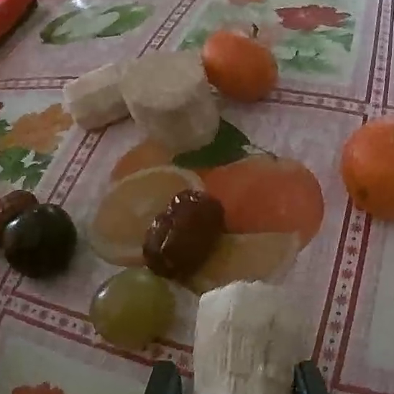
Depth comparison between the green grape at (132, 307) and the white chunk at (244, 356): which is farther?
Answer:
the green grape
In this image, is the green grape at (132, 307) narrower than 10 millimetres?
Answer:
nope
